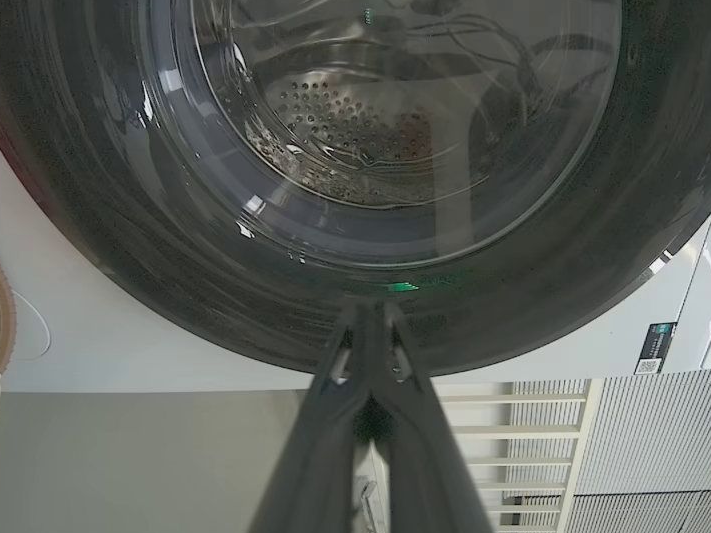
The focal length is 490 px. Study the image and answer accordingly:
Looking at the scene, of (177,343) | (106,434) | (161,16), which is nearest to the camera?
(161,16)

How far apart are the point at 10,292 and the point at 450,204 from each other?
0.40 m

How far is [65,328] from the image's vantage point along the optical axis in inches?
18.11

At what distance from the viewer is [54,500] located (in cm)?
70.7

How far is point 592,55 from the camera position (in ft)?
1.01

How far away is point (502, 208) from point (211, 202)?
0.767ft

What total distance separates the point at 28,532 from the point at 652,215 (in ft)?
2.72

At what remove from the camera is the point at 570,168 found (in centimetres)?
34.7

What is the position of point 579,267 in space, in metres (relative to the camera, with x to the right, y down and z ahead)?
(0.167, 0.000, 0.352)

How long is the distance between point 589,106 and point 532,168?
6.0 cm

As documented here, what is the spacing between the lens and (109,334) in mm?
456

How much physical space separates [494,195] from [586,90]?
101 millimetres

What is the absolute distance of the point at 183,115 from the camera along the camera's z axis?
1.193 feet

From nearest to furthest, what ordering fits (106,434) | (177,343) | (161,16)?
1. (161,16)
2. (177,343)
3. (106,434)

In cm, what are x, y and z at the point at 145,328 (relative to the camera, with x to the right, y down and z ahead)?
(-18.8, 5.5, 44.6)

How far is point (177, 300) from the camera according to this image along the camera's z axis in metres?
0.39

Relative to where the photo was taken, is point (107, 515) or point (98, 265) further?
point (107, 515)

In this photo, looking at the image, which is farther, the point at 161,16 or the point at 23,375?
the point at 23,375

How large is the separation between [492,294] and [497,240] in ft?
0.15

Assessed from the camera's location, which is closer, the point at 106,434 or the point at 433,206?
the point at 433,206

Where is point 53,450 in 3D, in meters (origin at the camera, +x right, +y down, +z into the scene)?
(-0.430, 0.263, 0.706)

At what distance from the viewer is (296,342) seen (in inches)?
15.96

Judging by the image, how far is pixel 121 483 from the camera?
2.856ft
